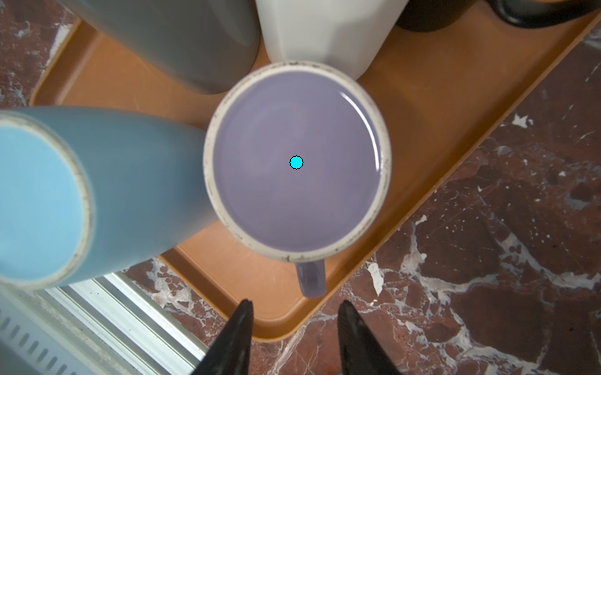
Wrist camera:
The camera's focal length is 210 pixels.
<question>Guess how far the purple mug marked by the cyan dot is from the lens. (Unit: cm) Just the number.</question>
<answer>8.4</answer>
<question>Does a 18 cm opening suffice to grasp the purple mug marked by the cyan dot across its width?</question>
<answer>yes</answer>
